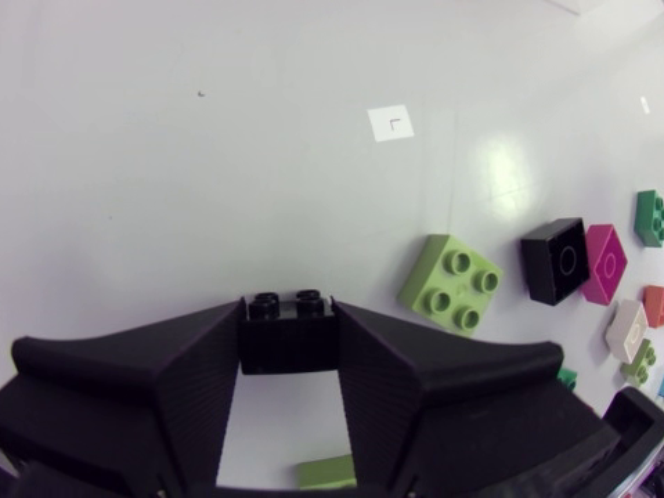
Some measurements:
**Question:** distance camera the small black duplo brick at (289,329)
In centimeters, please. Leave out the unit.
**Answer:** 9.7

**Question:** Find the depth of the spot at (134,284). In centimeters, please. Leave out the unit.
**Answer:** 11.9

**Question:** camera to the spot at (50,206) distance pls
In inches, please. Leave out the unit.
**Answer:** 4.4

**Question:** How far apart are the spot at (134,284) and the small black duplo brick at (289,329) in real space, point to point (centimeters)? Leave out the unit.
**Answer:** 7.7

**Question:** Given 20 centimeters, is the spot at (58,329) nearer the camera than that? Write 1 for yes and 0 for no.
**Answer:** 1

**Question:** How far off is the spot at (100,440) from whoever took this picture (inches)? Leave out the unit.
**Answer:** 1.2

